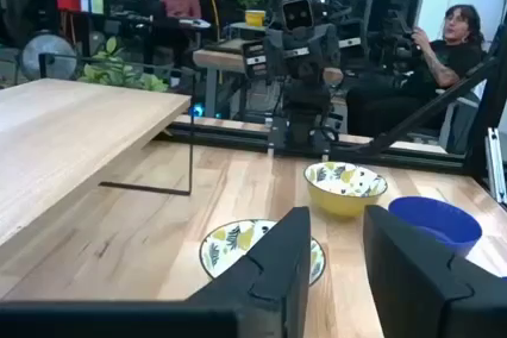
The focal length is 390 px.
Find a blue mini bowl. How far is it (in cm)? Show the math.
Location: (427, 213)
Endpoints: (404, 197), (476, 242)
Size in pixels = √((476 - 404)² + (242 - 197)²) = 85 px
Real size ≈ 11.1 cm
Depth = focal length × real size / size in pixels = 390 × 11.1 / 85 = 50.9 cm
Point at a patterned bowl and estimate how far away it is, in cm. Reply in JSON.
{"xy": [229, 242], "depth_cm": 40.1}
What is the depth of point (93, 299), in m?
0.384
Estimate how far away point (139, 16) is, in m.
3.682
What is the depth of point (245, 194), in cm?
60.9
